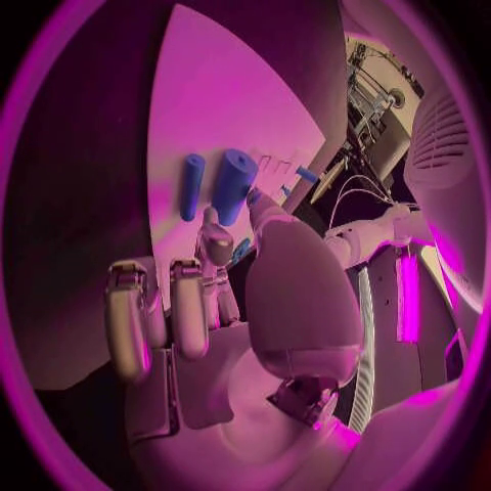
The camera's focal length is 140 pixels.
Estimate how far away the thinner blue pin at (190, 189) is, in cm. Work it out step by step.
True size ≈ 5.0 cm
Endpoints: (187, 221), (195, 153)
Apparent size = √((195 - 187)² + (221 - 153)²) = 68 px
Distance from the camera = focal length · true size / apparent size = 140 · 5.0 / 68 = 10.3 cm
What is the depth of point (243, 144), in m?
0.127
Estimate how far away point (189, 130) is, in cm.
7.9
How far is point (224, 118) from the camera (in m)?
0.090
